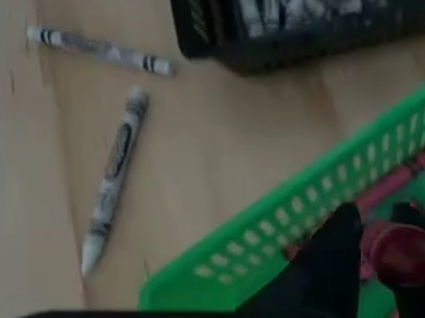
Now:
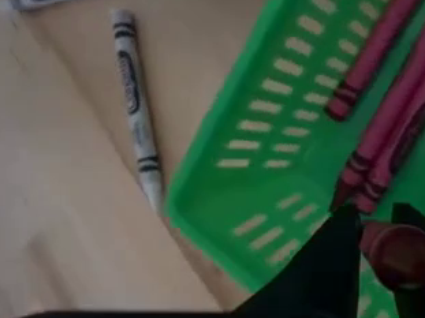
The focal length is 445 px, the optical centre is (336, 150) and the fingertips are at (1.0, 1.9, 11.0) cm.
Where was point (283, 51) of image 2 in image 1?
[286, 205]
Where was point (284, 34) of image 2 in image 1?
[294, 195]
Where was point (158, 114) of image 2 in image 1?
[129, 189]
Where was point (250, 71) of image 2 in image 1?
[261, 213]
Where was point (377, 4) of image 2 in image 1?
[354, 191]
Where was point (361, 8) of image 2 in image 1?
[345, 192]
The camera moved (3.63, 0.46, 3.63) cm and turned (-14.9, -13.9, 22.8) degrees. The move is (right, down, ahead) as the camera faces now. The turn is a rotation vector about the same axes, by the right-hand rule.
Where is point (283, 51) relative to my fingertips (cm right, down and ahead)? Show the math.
In image 1: (286, 205)
Lens distortion: small
Corrected for the turn = (286, 205) rotated by (14.9, 13.9, -22.8) degrees = (395, 85)
Shift in x = 395 - 283 = 112 px
Pixels from centre = 395 - 336 = 59 px
Depth = (focal length * move right - pixels from centre * move ahead) / shift = (445 * 3.63 - 59 * 3.63) / 112 = (1615.35 - 214.17) / 112 = 1401.18 / 112 = 12.5 cm
Right of the camera = (x - centre x) * depth / focal length = (283 - 336) * 12.5 / 445 = -1.5 cm
Down from the camera = (y - centre y) * depth / focal length = (51 - 150) * 12.5 / 445 = -2.8 cm
From the fingertips = (right, down, depth) - fingertips = (-1.5, -2.8, 12.5) - (1.0, 1.9, 11.0) = (-2.5, -4.7, 1.5) cm
Would the fingertips close on that exact spot? no
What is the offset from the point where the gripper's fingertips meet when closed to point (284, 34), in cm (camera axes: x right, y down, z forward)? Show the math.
In image 1: (294, 195)
Lens distortion: small
Corrected for the turn = (294, 195) rotated by (14.9, 13.9, -22.8) degrees = (398, 72)
Shift in x = 398 - 284 = 114 px
Pixels from centre = 398 - 336 = 62 px
Depth = (focal length * move right - pixels from centre * move ahead) / shift = (445 * 3.63 - 62 * 3.63) / 114 = (1615.35 - 225.06) / 114 = 1390.29 / 114 = 12.2 cm
Right of the camera = (x - centre x) * depth / focal length = (284 - 336) * 12.2 / 445 = -1.4 cm
Down from the camera = (y - centre y) * depth / focal length = (34 - 150) * 12.2 / 445 = -3.2 cm
From the fingertips = (right, down, depth) - fingertips = (-1.4, -3.2, 12.2) - (1.0, 1.9, 11.0) = (-2.4, -5.1, 1.2) cm
Would the fingertips close on that exact spot? no
